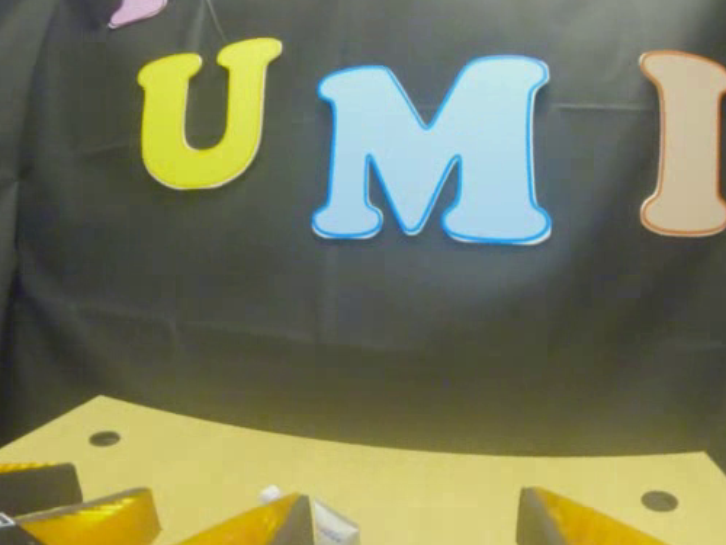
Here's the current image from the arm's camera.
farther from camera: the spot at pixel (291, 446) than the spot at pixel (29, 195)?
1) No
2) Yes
1
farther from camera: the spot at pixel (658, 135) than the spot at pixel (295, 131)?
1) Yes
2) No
2
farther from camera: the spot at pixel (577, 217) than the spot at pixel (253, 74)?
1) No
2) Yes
1
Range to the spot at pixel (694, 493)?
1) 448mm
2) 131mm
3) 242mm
1
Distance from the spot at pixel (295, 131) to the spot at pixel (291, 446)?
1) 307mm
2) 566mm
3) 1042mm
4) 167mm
2
